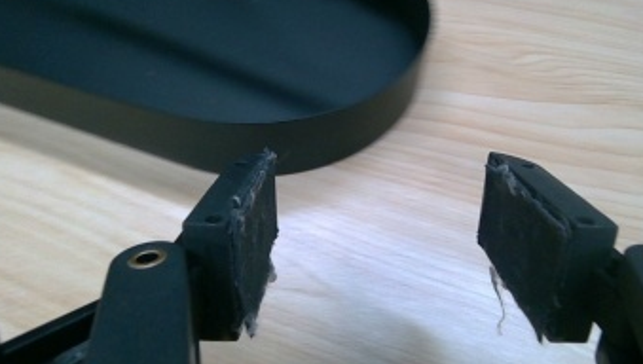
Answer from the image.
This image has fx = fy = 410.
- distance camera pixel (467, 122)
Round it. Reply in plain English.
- Roughly 18 cm from the viewpoint.
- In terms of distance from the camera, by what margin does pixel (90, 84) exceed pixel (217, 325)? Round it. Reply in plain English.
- Depth difference is 11 cm.
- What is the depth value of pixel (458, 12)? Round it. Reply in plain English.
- It's 23 cm away.
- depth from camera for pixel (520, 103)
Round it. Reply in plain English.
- Approximately 19 cm.
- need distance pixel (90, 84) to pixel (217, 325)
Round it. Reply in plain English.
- My estimate is 16 cm.
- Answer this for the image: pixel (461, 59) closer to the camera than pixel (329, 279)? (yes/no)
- no
